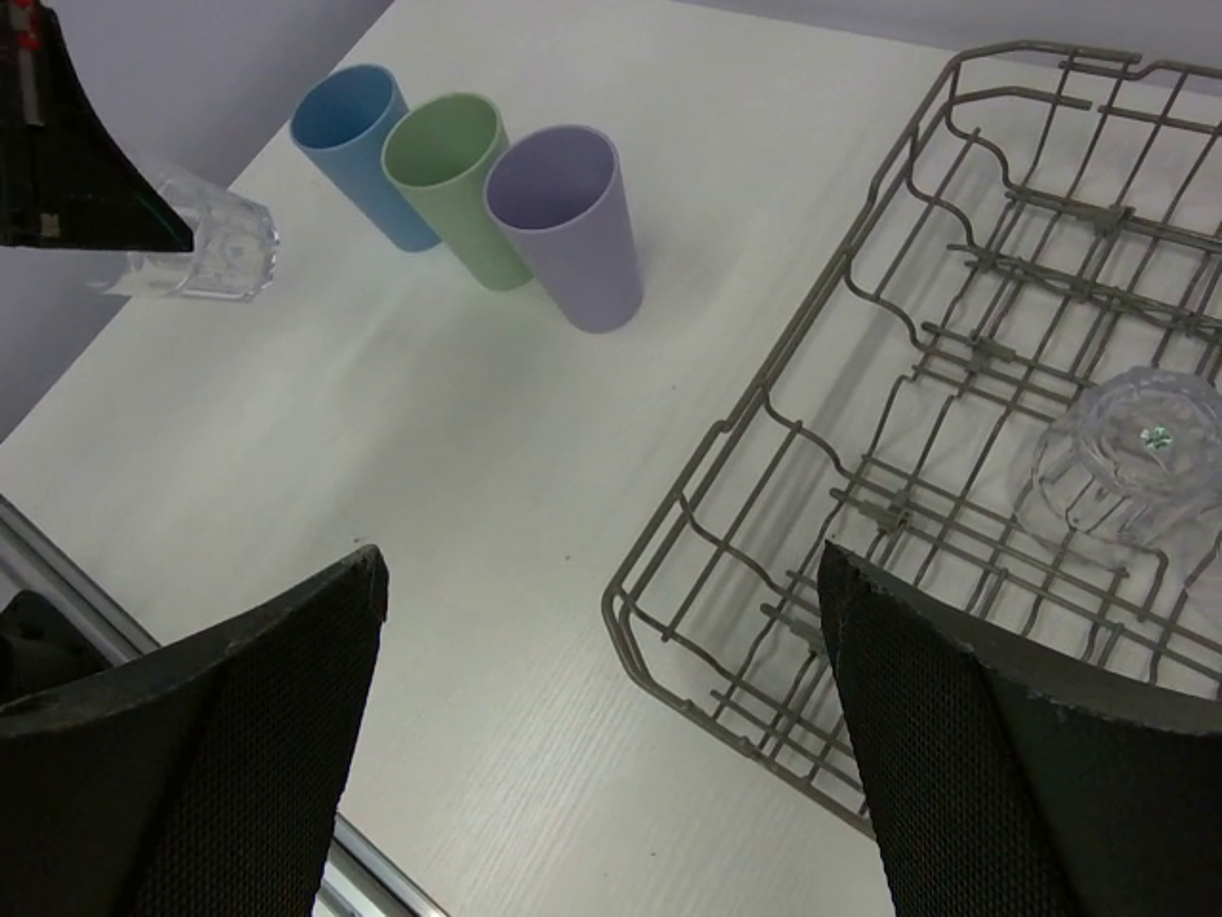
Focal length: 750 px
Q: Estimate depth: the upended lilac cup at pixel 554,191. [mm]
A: 504mm or so.
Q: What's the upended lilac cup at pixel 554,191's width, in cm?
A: The upended lilac cup at pixel 554,191: about 7cm.
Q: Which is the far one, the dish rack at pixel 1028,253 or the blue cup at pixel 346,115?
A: The blue cup is farther.
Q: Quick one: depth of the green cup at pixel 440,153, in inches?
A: Its depth is about 21in.
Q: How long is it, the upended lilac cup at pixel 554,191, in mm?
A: Around 136mm long.
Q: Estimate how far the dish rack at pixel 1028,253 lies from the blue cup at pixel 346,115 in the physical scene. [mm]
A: Roughly 509mm.
